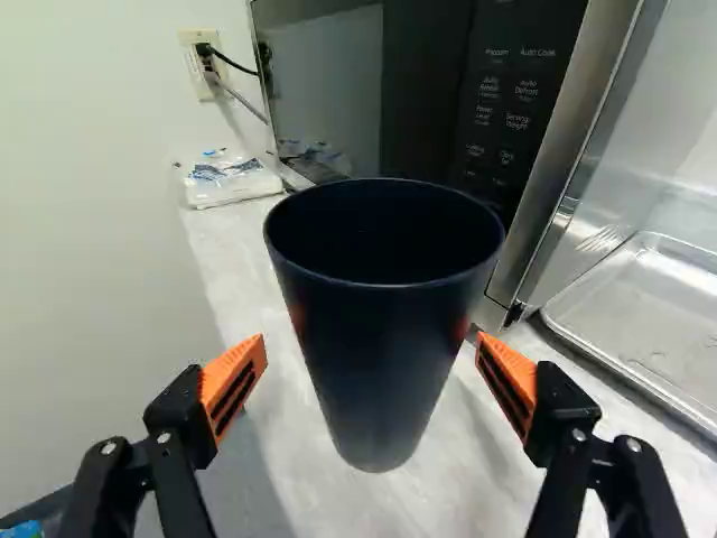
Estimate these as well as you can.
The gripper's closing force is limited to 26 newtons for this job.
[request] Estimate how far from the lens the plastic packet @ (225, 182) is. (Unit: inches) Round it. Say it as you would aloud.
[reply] twenty inches
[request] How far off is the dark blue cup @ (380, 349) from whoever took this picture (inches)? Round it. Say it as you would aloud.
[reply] three inches
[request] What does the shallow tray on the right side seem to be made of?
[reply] It seems to be made of shiny metal.
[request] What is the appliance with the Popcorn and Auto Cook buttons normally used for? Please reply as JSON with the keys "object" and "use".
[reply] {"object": "microwave oven", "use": "heating and cooking food"}
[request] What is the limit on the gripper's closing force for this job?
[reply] The closing force is limited to 26 newtons.
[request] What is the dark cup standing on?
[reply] The dark cup is standing on a light-coloured countertop.
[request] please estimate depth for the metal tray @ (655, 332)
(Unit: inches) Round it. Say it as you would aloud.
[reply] eleven inches
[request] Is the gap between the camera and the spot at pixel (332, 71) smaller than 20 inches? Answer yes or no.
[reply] yes
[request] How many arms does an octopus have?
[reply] Eight arms
